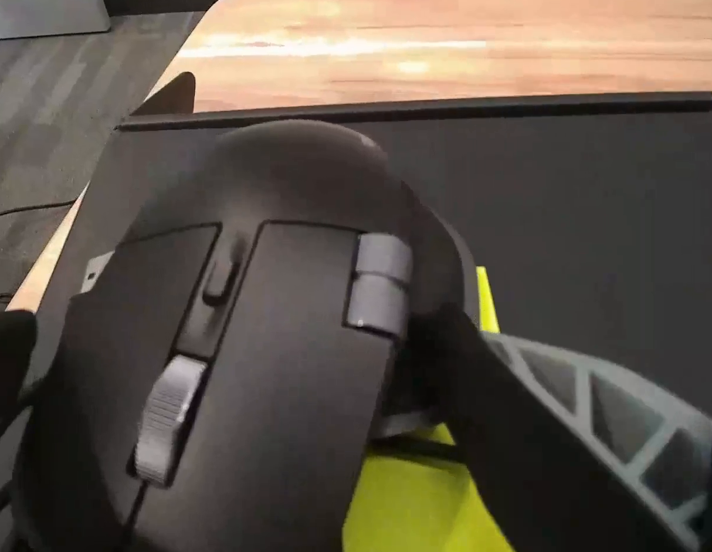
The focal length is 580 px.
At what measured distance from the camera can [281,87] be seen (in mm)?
447

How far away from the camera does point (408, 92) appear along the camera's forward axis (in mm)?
437

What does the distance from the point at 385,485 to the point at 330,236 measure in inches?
2.21

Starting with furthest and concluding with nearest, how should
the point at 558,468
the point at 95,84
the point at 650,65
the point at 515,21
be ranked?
the point at 95,84, the point at 515,21, the point at 650,65, the point at 558,468

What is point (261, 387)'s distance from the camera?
89 mm

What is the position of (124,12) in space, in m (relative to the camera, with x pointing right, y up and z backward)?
(-0.854, 0.997, -1.928)

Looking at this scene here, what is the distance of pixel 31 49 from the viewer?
6.070ft

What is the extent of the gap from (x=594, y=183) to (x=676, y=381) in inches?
2.39

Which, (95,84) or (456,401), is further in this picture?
(95,84)

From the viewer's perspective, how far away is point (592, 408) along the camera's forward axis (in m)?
0.08

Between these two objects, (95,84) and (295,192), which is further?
(95,84)

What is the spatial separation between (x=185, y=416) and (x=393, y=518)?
5.4 cm

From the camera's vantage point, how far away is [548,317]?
0.485 ft

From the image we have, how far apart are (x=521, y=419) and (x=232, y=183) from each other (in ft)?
0.20

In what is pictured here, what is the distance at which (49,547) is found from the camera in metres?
0.09

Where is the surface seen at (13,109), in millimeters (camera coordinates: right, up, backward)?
(-1114, 525, -1638)

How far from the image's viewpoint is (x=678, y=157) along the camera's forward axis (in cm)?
17.7

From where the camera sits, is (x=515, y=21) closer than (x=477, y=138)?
No

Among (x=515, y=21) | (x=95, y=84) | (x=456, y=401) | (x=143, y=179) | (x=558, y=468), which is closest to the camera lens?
(x=558, y=468)

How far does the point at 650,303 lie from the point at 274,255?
3.96 inches

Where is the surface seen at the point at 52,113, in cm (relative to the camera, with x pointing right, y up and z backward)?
(-95.1, 50.0, -162.0)

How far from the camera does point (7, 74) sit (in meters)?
1.77

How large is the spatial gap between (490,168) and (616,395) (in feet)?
0.34
